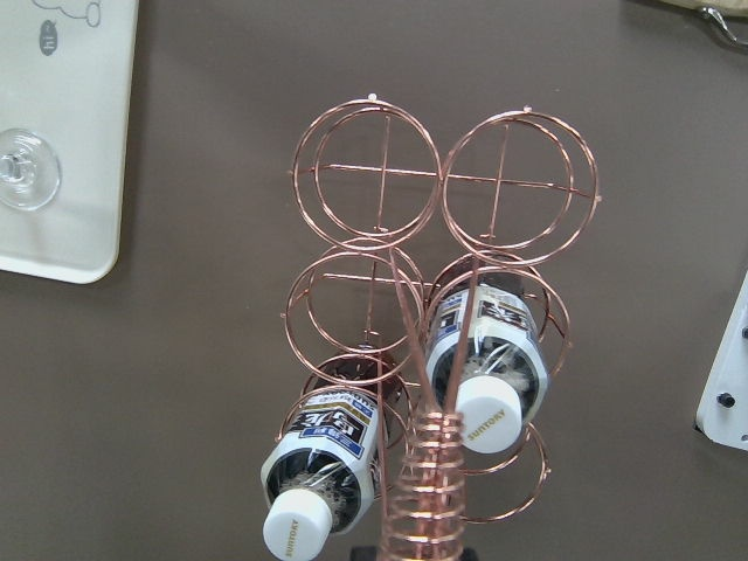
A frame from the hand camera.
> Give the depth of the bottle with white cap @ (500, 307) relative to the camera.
Approximately 30.3 cm
